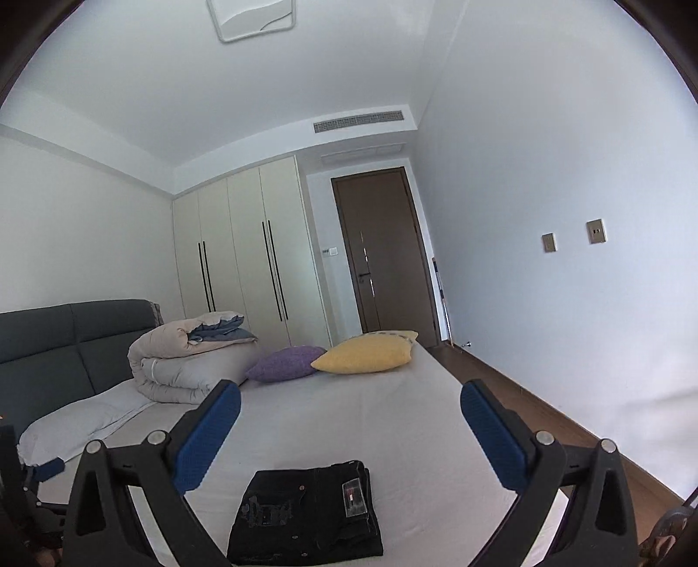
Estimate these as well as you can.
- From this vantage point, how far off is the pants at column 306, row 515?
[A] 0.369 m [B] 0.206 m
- [A]
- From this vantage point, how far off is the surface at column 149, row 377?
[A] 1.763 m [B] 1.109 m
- [B]
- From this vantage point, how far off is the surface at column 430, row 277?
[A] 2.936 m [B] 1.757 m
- [A]
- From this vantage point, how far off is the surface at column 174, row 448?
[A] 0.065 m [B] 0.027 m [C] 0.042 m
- [A]
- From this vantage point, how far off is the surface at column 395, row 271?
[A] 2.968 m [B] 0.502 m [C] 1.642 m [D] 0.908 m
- [A]
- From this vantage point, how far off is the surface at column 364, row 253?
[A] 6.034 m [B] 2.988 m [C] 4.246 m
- [B]
